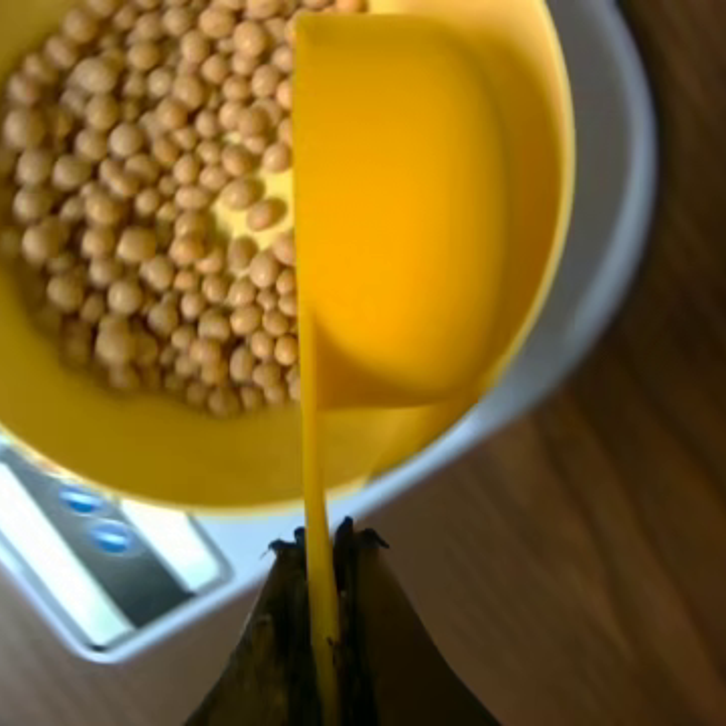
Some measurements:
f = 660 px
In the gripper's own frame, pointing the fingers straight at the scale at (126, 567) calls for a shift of 5 centimetres left and 6 centimetres down.
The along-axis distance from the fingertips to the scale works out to 8 centimetres.
